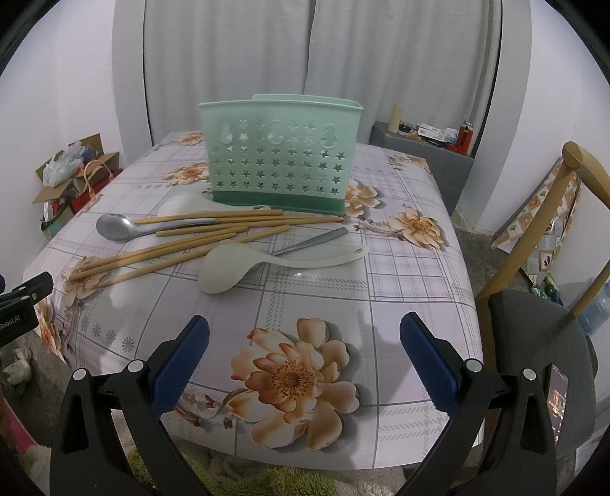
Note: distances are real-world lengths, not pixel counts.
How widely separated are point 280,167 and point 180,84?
51.32 inches

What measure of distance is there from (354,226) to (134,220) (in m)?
0.307

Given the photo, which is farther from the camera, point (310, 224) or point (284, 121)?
point (310, 224)

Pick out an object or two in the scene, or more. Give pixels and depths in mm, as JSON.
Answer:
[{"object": "white ladle", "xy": [243, 265], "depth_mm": 206}]

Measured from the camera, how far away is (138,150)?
106.9 centimetres

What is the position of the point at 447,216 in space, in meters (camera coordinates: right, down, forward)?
(0.259, -0.064, 0.357)

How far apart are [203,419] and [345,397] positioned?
106 millimetres

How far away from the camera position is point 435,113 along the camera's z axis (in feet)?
3.548

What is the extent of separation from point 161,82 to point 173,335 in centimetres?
150.6

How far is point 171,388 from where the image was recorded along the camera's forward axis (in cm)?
6.3

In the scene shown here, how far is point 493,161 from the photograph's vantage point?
92.7cm

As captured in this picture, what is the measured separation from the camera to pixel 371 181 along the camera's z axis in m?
0.394

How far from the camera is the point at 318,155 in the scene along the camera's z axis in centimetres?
25.6

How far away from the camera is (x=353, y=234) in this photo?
282 mm

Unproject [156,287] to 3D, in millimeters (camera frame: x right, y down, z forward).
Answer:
(-149, 35, 205)

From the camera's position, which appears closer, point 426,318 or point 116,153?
point 426,318

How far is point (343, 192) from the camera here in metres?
0.289

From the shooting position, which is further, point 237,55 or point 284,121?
point 237,55
